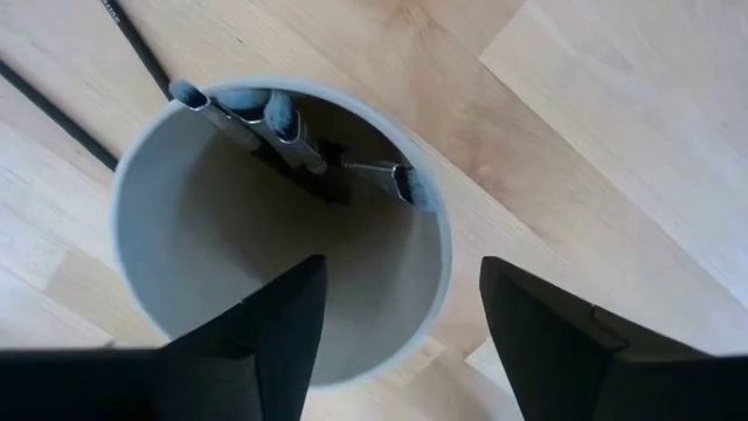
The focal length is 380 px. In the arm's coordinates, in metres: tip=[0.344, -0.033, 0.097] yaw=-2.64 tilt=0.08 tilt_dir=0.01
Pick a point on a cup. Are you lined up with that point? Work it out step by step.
Cup: at (216, 223)
Where the gripper would land: (408, 265)
Offset right in the picture: about -0.066 m
Offset up in the picture: about 0.005 m
Picture right, in the arm's axes = (cos(yaw), sin(yaw)) = (cos(-2.64), sin(-2.64)) = (-0.877, -0.481)
Picture up, in the arm's axes = (-sin(yaw), cos(yaw)) = (0.481, -0.877)
Move = offset right * picture right + offset up * picture up = -0.066 * (-0.877, -0.481) + 0.005 * (0.481, -0.877) = (0.060, 0.027) m
Target = tip + move = (0.344, -0.033) + (0.060, 0.027) = (0.404, -0.006) m
Distance to move = sqrt(0.060^2 + 0.027^2) = 0.066 m
Lined up (within 0.02 m)? 0.066 >= 0.02, so no
